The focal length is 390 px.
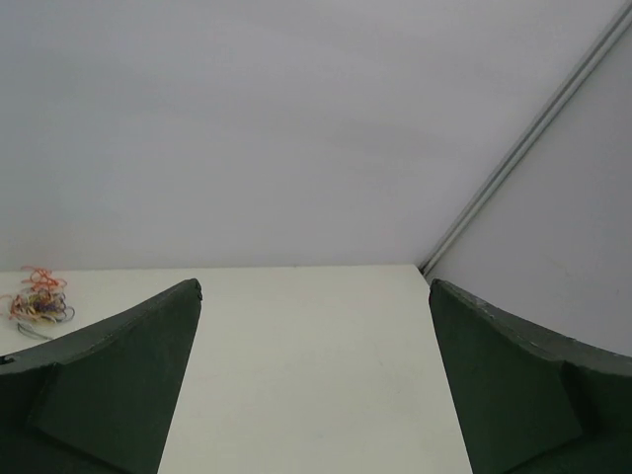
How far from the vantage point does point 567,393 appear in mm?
67

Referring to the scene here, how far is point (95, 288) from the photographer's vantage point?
0.72 metres

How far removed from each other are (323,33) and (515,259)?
705 millimetres

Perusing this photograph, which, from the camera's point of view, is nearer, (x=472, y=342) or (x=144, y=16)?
(x=472, y=342)

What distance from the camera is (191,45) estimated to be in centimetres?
53.0

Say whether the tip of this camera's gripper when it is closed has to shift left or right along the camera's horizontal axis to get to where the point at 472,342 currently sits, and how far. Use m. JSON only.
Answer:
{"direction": "right", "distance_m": 0.045}

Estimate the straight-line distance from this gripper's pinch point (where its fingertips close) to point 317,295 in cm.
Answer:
78.7

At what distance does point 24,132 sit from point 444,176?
816 millimetres

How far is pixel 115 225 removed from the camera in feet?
2.29

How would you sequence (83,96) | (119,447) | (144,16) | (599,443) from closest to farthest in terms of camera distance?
1. (599,443)
2. (119,447)
3. (144,16)
4. (83,96)

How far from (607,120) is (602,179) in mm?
119

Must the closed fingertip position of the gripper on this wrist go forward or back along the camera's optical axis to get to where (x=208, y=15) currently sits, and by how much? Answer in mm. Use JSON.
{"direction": "forward", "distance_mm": 362}

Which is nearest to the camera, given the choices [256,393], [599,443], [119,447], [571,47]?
[599,443]

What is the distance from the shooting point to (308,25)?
22.33 inches

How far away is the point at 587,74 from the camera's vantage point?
81.7 centimetres

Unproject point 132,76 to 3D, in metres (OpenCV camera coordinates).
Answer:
(-0.258, -0.231, 0.532)

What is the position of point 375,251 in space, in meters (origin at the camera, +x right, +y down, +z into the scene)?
(0.154, 0.022, 1.055)

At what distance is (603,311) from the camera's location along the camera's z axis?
78.7 centimetres

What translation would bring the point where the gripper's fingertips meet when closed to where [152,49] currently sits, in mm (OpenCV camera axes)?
(-223, -278, 368)

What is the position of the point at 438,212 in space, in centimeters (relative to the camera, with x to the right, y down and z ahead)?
(31.9, -8.1, 103.0)

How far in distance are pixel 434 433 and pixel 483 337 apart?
77.8cm

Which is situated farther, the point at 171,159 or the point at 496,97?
the point at 496,97

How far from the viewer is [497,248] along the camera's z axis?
100.0 centimetres

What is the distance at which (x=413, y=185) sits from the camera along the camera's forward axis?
0.91 meters

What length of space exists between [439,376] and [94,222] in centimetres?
78.7

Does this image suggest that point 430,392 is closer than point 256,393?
No

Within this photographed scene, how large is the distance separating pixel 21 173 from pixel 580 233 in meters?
1.04
